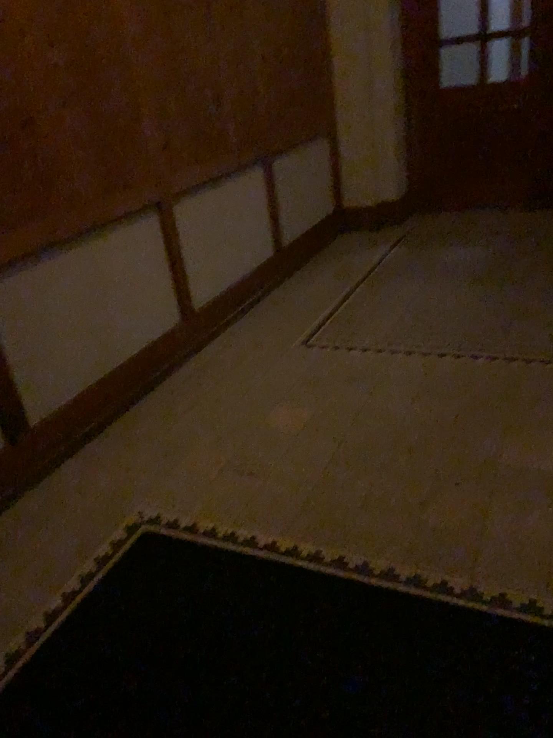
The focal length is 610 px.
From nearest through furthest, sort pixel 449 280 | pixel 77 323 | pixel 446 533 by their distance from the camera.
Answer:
pixel 446 533 < pixel 77 323 < pixel 449 280

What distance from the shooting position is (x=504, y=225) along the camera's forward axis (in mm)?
4969

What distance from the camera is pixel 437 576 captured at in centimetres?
180

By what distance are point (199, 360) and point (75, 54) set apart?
5.10 feet

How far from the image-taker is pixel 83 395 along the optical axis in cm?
277

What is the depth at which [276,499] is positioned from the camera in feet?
7.27

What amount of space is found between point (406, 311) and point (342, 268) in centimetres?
99

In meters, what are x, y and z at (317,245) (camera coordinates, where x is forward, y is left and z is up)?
(4.98, -0.34, 0.94)

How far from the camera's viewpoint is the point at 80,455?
104 inches

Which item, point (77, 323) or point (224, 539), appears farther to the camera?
point (77, 323)

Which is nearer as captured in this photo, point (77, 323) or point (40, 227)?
point (40, 227)

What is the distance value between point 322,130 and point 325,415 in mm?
3133

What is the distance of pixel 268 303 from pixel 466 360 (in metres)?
1.48

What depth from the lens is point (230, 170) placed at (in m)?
3.75

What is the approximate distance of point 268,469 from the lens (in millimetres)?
2383

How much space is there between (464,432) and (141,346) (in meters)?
1.63

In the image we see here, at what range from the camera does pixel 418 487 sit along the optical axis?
7.17 feet

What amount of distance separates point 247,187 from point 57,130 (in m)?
1.68

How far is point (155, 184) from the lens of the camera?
310 cm

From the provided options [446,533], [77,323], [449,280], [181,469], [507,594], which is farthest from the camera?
[449,280]

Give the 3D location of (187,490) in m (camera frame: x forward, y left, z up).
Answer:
(2.32, 0.33, -0.49)

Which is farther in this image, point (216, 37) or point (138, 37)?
point (216, 37)

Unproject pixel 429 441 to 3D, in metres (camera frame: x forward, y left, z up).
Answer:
(2.43, -0.61, -0.32)
